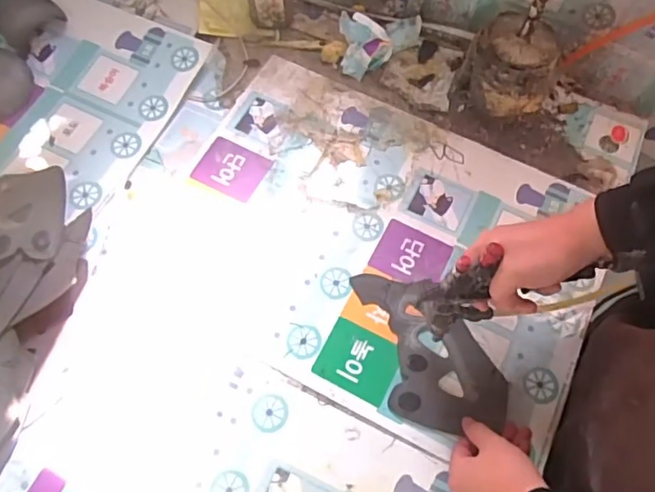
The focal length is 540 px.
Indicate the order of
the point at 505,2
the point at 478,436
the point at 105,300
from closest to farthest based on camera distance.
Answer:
the point at 478,436, the point at 105,300, the point at 505,2

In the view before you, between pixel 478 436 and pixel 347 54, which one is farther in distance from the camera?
pixel 347 54

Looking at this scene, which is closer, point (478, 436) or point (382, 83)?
point (478, 436)

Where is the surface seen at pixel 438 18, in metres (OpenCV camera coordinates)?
(0.167, -0.342, 0.792)

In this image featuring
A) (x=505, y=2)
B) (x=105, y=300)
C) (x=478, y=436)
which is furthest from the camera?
(x=505, y=2)

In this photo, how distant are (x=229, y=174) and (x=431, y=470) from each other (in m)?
0.431

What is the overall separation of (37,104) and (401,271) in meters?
0.558

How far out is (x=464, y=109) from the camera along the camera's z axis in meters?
0.736

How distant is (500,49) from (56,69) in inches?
24.39

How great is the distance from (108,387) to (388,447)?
313 millimetres

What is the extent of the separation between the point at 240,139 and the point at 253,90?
0.269 feet

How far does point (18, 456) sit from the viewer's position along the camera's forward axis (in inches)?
22.98

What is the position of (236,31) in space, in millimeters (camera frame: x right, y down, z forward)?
(-139, -327, 818)

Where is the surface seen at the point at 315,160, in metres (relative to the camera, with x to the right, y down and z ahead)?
(-0.015, -0.115, 0.719)

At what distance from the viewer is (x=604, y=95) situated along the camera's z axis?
75.9 centimetres

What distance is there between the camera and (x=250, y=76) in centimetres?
78.1

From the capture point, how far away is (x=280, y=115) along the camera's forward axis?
0.752 meters

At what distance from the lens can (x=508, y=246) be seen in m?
0.463

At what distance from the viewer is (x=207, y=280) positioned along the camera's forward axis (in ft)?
2.141

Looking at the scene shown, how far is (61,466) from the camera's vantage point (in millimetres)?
583

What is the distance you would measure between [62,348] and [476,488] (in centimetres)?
46.4

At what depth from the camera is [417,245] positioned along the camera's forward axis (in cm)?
67.0

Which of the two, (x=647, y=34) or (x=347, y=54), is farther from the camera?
(x=347, y=54)
